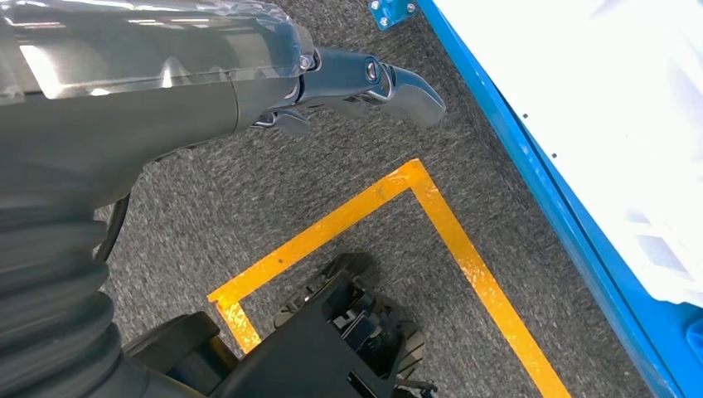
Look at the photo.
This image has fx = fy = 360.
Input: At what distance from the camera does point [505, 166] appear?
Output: 37.5 centimeters
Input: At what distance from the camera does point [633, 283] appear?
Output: 23.2 centimeters
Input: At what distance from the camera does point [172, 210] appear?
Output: 40.0 centimeters
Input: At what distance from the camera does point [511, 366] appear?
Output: 35.3 centimeters
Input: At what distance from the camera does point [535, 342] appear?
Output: 35.3 centimeters
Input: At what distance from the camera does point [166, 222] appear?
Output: 39.9 centimeters
